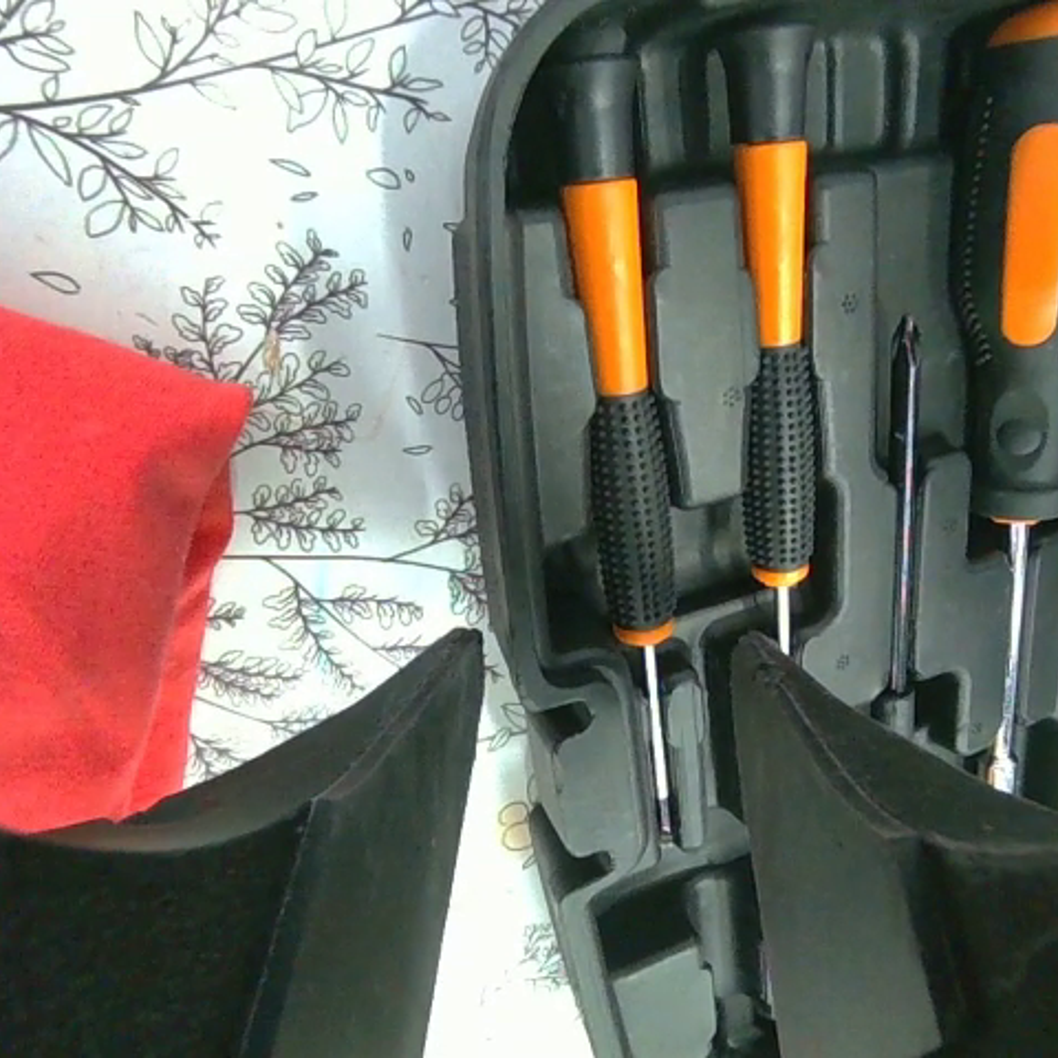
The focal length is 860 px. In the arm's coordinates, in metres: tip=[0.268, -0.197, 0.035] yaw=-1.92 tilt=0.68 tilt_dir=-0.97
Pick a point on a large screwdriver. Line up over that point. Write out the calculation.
Large screwdriver: at (631, 516)
Spot straight below the gripper: (602, 649)
Offset right in the image ≈ 0.005 m
Offset up in the image ≈ 0.023 m
Image right, in the arm's axes = (cos(yaw), sin(yaw)) = (cos(-1.92), sin(-1.92)) = (-0.342, -0.940)
Image up, in the arm's axes = (-sin(yaw), cos(yaw)) = (0.940, -0.342)
Move = offset right × image right + offset up × image up = 0.005 × (-0.342, -0.940) + 0.023 × (0.940, -0.342) = (0.020, -0.013) m
Goal = tip + move = (0.268, -0.197) + (0.020, -0.013) = (0.288, -0.210) m
Distance to move = √(0.020² + (-0.013)²) = 0.024 m
Already lined up (within 0.02 m)? 0.024 ≥ 0.02, so no
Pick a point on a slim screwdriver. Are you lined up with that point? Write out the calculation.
Slim screwdriver: at (763, 56)
Spot straight below the gripper: (602, 649)
Offset right in the image ≈ 0.026 m
Offset up in the image ≈ 0.093 m
Image right, in the arm's axes = (cos(yaw), sin(yaw)) = (cos(-1.92), sin(-1.92)) = (-0.342, -0.940)
Image up, in the arm's axes = (-sin(yaw), cos(yaw)) = (0.940, -0.342)
Move = offset right × image right + offset up × image up = 0.026 × (-0.342, -0.940) + 0.093 × (0.940, -0.342) = (0.079, -0.056) m
Goal = tip + move = (0.268, -0.197) + (0.079, -0.056) = (0.347, -0.253) m
Distance to move = √(0.079² + (-0.056)²) = 0.097 m
Lined up (within 0.02 m)? 0.097 ≥ 0.02, so no
